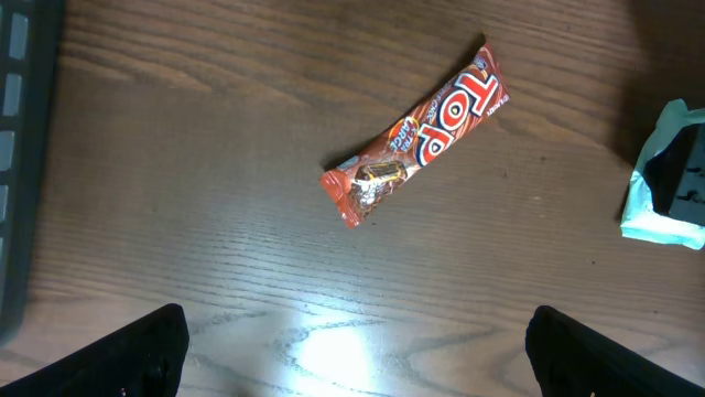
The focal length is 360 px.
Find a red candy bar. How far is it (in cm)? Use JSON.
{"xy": [366, 178], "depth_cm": 28.2}
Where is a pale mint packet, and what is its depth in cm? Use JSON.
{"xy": [650, 226], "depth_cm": 32.6}
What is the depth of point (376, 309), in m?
0.325
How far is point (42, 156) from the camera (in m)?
0.274
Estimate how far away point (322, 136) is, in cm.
29.8
